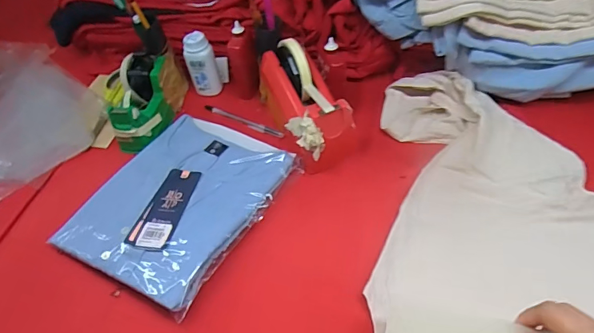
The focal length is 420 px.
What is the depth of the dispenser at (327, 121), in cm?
57.5
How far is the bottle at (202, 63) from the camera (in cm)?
66.2
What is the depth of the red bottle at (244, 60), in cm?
64.8
